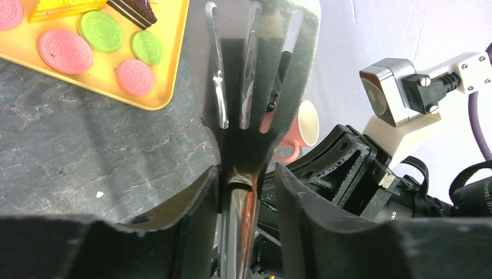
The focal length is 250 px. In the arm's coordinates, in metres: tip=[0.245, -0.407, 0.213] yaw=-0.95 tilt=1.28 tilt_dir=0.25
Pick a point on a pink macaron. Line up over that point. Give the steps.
Pink macaron: at (64, 49)
Where the gripper would land: (104, 182)
Offset right in the image ≈ -0.059 m
Offset up in the image ≈ 0.128 m
Image right, in the arm's axes = (cos(yaw), sin(yaw)) = (cos(-0.95), sin(-0.95)) = (0.582, -0.813)
Image up, in the arm's axes = (-sin(yaw), cos(yaw)) = (0.813, 0.582)
Move = offset right × image right + offset up × image up = -0.059 × (0.582, -0.813) + 0.128 × (0.813, 0.582) = (0.070, 0.122) m
Target = tip + move = (0.245, -0.407) + (0.070, 0.122) = (0.315, -0.285) m
Length of the move = √(0.070² + 0.122²) = 0.141 m
Lined up to begin with (within 0.02 m)? 0.141 ≥ 0.02, so no
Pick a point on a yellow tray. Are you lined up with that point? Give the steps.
Yellow tray: at (96, 79)
Where the gripper would land: (104, 182)
Offset right in the image ≈ -0.025 m
Offset up in the image ≈ 0.111 m
Image right, in the arm's axes = (cos(yaw), sin(yaw)) = (cos(-0.95), sin(-0.95)) = (0.582, -0.813)
Image up, in the arm's axes = (-sin(yaw), cos(yaw)) = (0.813, 0.582)
Move = offset right × image right + offset up × image up = -0.025 × (0.582, -0.813) + 0.111 × (0.813, 0.582) = (0.076, 0.085) m
Target = tip + move = (0.245, -0.407) + (0.076, 0.085) = (0.321, -0.322) m
Length of the move = √(0.076² + 0.085²) = 0.114 m
Lined up (within 0.02 m)? 0.114 ≥ 0.02, so no
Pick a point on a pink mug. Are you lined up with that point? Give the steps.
Pink mug: at (303, 133)
Where the gripper would land: (104, 182)
Offset right in the image ≈ 0.286 m
Offset up in the image ≈ 0.096 m
Image right, in the arm's axes = (cos(yaw), sin(yaw)) = (cos(-0.95), sin(-0.95)) = (0.582, -0.813)
Image up, in the arm's axes = (-sin(yaw), cos(yaw)) = (0.813, 0.582)
Move = offset right × image right + offset up × image up = 0.286 × (0.582, -0.813) + 0.096 × (0.813, 0.582) = (0.244, -0.177) m
Target = tip + move = (0.245, -0.407) + (0.244, -0.177) = (0.489, -0.584) m
Length of the move = √(0.244² + (-0.177)²) = 0.301 m
Lined up (within 0.02 m)? 0.301 ≥ 0.02, so no
